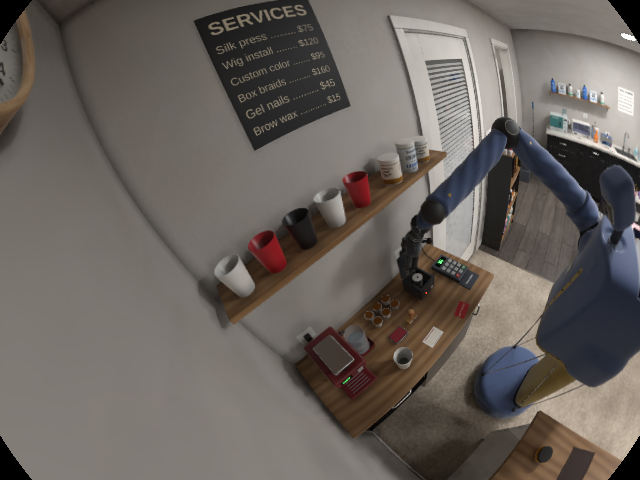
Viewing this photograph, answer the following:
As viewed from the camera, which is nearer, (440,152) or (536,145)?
(536,145)

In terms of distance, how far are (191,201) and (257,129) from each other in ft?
0.830

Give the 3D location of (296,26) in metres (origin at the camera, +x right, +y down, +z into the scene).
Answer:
(-0.069, -0.623, 0.447)

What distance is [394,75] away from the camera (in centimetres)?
70.0

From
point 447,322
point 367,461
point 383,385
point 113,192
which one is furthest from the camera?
point 447,322

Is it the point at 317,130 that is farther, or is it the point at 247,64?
the point at 317,130

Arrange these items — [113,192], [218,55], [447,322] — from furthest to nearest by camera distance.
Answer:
1. [447,322]
2. [218,55]
3. [113,192]

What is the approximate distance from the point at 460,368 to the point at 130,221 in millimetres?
2031

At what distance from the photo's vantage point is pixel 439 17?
0.698 meters

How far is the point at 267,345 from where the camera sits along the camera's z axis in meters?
0.827

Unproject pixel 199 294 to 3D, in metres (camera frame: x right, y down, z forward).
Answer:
(-0.317, 0.143, 0.525)

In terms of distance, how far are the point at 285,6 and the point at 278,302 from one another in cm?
98.2

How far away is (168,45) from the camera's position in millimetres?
309

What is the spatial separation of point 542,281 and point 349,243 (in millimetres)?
2162

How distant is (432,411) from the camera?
1152 millimetres

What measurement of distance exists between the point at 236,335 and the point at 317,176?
53.7 centimetres

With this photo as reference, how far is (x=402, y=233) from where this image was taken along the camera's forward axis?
3.492 feet

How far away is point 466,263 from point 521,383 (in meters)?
0.993

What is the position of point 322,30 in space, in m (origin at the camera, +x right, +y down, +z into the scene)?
(0.008, -0.655, 0.492)

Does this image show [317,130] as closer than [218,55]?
No

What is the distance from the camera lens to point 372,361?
2.800 ft

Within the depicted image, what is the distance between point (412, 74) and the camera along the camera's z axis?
2.380 ft

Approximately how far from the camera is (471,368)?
126.2 centimetres
